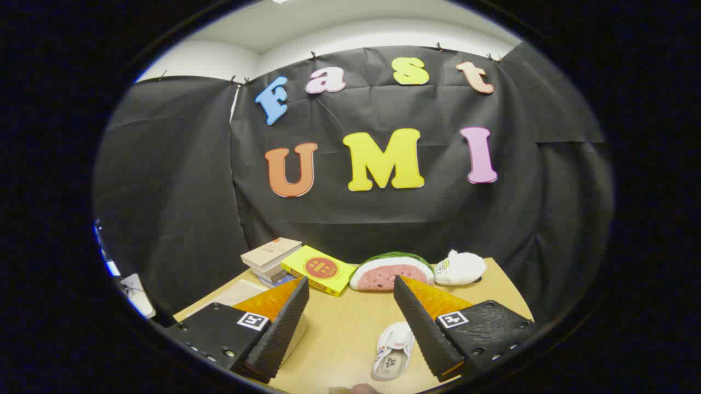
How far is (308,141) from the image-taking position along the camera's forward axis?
832 mm

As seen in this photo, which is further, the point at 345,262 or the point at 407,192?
the point at 345,262

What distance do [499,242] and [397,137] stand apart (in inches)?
31.96

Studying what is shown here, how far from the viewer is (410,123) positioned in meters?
0.70

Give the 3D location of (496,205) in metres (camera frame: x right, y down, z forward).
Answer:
(0.686, 0.030, 0.650)

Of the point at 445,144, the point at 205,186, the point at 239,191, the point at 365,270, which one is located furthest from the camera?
the point at 239,191

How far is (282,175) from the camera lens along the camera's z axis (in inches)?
35.14

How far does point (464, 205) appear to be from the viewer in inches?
27.41

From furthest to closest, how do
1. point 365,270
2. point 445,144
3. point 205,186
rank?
point 205,186 → point 445,144 → point 365,270

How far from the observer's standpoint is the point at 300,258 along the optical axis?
637 mm

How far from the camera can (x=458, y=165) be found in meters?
0.68

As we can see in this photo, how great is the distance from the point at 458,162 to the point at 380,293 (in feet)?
2.27

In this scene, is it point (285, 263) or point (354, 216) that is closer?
point (285, 263)

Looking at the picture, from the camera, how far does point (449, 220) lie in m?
0.72

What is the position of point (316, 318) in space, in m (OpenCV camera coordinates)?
(-0.121, 0.416, 0.412)

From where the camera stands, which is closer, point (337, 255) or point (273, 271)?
point (273, 271)

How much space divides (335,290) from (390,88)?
101.4 centimetres

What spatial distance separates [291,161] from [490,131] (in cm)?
104.0

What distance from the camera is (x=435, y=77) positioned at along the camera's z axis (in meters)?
0.61

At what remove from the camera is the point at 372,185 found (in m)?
0.79

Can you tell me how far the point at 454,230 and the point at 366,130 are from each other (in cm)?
67.3

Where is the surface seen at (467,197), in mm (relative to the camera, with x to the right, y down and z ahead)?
(510, -12, 686)

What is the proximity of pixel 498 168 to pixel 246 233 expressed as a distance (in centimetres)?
153.5
